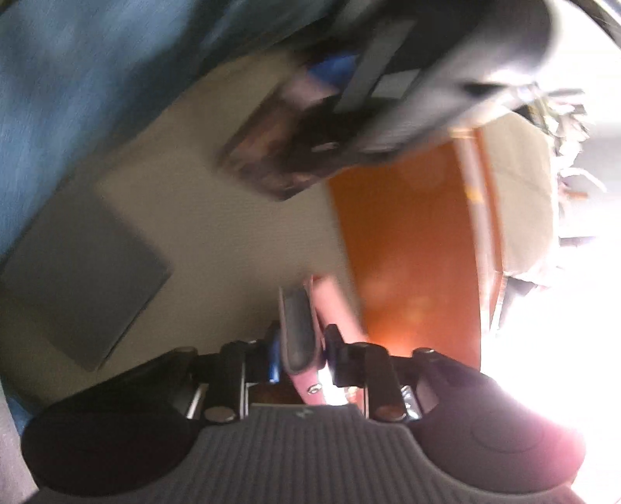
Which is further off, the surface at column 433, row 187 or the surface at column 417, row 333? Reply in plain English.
The surface at column 417, row 333 is further.
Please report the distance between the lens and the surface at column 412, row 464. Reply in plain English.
It's 0.041 meters away.
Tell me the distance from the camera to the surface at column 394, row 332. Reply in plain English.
I'd say 0.269 meters.
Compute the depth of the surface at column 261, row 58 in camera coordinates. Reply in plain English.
It's roughly 0.216 meters from the lens.
